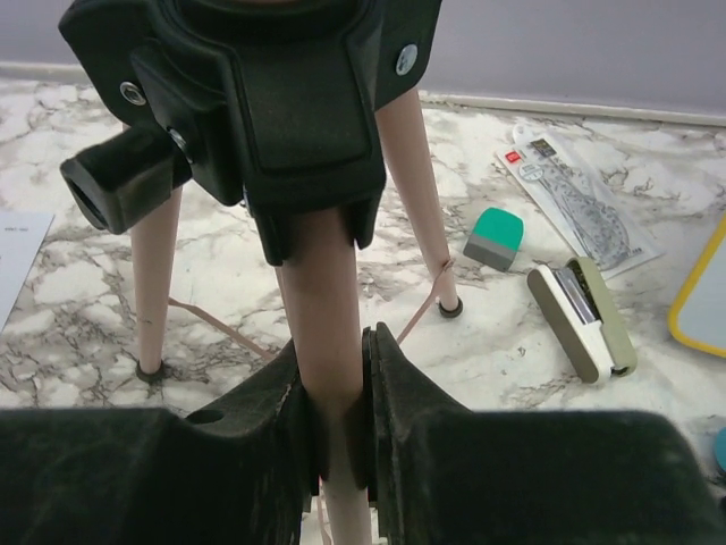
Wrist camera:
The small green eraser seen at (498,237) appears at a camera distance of 39cm.
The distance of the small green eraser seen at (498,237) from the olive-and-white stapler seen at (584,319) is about 10cm.
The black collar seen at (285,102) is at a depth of 5cm.
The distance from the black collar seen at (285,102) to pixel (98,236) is 41cm.
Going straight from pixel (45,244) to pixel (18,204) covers 6cm.
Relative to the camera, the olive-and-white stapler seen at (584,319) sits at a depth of 35cm.
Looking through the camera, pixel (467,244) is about 39cm away.
